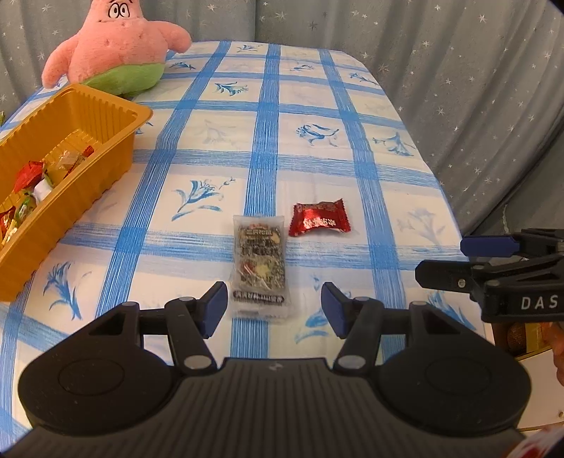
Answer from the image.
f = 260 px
[INFO] real distance the point at x=471, y=116 to the point at x=117, y=328 (inches): 39.5
[INFO] the point at x=223, y=19 distance from lens (inches): 18.5
[INFO] the red foil candy at x=319, y=220 distance from viewpoint (inches): 9.0
[INFO] camera range to the pink starfish plush (inches): 9.8
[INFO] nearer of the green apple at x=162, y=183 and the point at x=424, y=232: not in the image
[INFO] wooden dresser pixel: wooden dresser not found
[INFO] depth to the blue-checked tablecloth at x=317, y=106 (inches): 14.1
